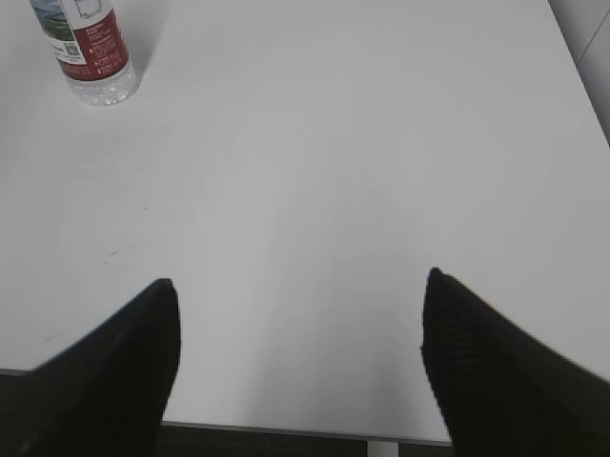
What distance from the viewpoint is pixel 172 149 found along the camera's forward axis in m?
0.443

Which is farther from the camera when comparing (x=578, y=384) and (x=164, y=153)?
(x=164, y=153)

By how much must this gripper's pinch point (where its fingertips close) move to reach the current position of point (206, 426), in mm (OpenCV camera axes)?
(-66, 117, 192)

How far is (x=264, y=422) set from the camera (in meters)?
0.316

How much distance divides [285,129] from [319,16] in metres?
0.192

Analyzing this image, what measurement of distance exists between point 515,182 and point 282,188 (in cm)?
21.7

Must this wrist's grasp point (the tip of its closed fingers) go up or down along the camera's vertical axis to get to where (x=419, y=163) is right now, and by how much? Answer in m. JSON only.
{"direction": "up", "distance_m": 0.072}

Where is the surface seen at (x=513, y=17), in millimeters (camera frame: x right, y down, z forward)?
(258, -243, 590)

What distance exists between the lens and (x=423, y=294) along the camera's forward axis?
372mm

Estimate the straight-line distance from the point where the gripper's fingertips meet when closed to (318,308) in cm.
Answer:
24.6

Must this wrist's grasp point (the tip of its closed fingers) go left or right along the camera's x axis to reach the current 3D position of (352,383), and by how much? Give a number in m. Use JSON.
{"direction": "right", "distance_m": 0.033}

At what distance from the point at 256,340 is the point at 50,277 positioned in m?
0.170

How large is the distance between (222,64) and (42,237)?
0.256 metres

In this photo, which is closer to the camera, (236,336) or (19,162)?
(236,336)

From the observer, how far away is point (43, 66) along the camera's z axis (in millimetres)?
499

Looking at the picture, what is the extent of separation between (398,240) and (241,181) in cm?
15.0

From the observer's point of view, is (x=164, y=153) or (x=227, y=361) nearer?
(x=227, y=361)

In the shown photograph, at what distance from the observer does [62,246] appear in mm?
382

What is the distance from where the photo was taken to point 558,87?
1.703 feet

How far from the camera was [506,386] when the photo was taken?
0.259ft

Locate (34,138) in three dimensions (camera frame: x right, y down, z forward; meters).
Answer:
(-0.256, -0.069, 0.443)

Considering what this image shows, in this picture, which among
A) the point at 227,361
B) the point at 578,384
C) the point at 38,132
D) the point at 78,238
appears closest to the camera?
the point at 578,384

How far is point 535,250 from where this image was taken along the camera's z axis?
0.398 meters

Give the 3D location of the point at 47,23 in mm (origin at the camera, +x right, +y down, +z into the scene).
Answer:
(-216, -156, 391)

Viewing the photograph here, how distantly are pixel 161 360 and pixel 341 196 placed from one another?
327 mm

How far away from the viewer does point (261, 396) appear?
1.067 feet

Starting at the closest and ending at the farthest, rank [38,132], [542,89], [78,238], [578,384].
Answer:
[578,384], [78,238], [38,132], [542,89]
